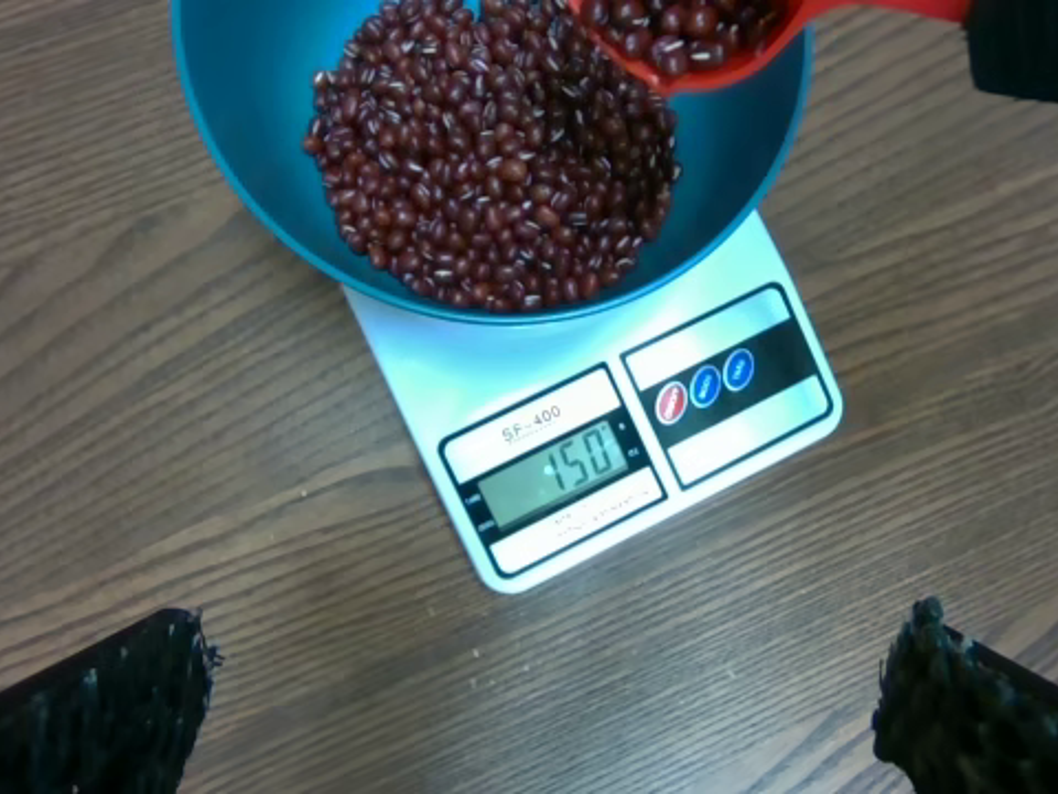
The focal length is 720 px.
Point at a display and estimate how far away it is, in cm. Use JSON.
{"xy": [567, 466], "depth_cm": 26.0}
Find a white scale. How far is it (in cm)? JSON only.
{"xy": [596, 417], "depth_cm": 26.1}
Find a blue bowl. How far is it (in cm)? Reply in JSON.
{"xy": [254, 45], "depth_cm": 21.0}
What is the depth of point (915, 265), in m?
0.298
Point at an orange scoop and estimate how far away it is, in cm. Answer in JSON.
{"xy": [743, 65], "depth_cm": 14.1}
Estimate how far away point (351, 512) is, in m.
0.269
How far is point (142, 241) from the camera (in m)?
0.273
